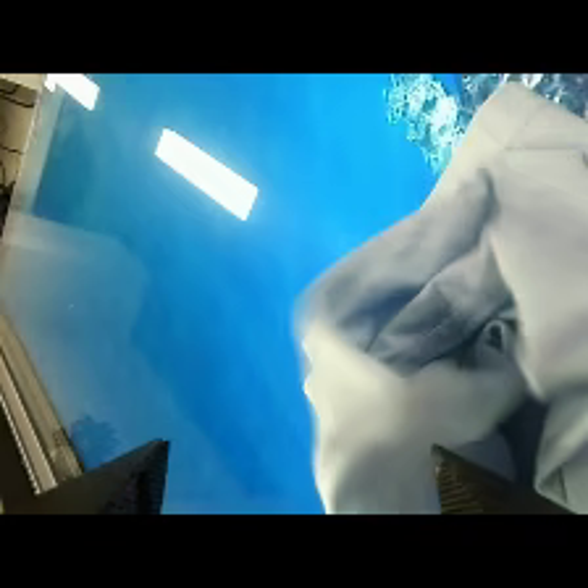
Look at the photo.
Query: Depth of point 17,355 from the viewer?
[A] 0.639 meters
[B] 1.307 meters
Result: A
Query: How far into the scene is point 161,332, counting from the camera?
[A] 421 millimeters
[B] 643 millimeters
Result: A
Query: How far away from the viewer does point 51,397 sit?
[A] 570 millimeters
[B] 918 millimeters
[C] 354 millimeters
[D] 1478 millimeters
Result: A
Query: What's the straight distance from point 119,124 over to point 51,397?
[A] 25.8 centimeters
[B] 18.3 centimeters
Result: A
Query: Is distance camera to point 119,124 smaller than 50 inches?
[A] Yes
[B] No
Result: A
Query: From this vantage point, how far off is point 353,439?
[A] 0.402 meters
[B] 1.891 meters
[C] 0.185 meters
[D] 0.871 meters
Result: C
